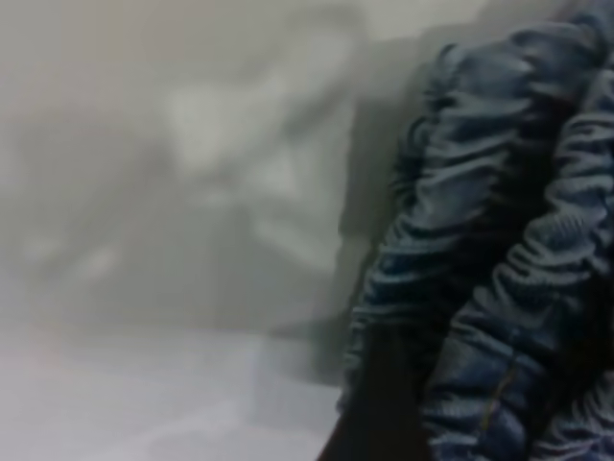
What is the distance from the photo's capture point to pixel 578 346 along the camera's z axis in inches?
4.30

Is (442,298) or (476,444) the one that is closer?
(476,444)

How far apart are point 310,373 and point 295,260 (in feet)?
0.095

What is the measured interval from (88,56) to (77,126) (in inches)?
0.48

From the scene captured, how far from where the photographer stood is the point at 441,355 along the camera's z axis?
110 mm

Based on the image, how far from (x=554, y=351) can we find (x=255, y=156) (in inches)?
2.66

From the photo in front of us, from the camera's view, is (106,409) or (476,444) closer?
(476,444)

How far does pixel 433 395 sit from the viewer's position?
0.318 feet

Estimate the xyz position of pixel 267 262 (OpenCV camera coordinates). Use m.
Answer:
(-0.010, 0.005, 0.125)

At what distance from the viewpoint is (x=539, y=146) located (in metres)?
0.124

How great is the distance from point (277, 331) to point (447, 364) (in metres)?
0.041

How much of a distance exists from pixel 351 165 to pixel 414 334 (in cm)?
4.1

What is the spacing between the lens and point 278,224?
12.5cm

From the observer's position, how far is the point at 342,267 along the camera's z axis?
0.452ft

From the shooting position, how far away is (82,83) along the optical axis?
10.2cm

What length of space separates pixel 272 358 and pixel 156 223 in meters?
0.042

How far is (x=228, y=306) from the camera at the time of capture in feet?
0.403

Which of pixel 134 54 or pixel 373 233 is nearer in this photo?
pixel 134 54

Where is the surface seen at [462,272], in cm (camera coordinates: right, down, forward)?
(3.2, 0.7, 12.4)

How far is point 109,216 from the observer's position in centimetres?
10.9

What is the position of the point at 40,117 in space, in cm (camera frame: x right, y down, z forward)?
(-4.6, -2.0, 10.0)
